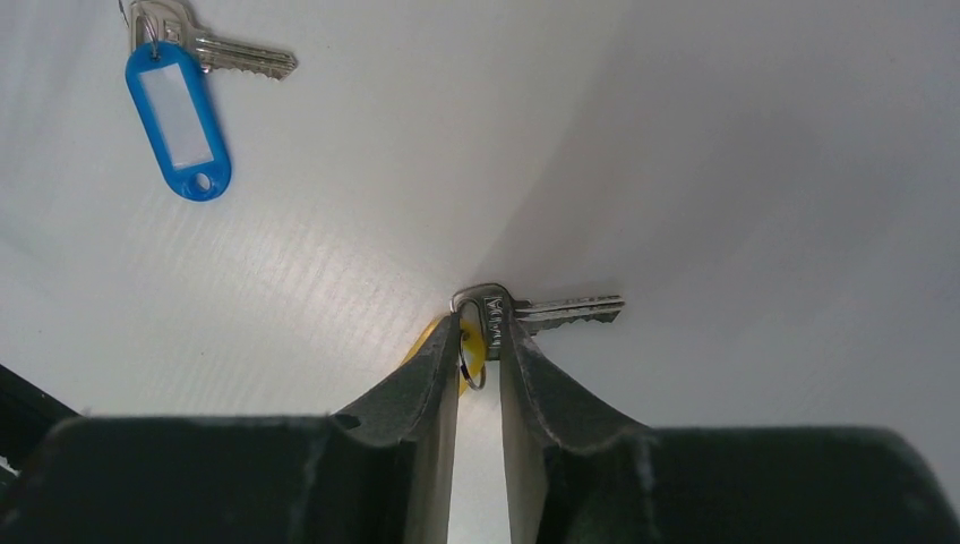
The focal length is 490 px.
Q1. how far away is the yellow-orange key @ [474, 348] from the camera in this shot
Use centimetres. Just the number.
A1. 15.8

Q2. Measure longest side of the blue key @ [164, 76]. Use centimetres. Just the number.
A2. 4.9

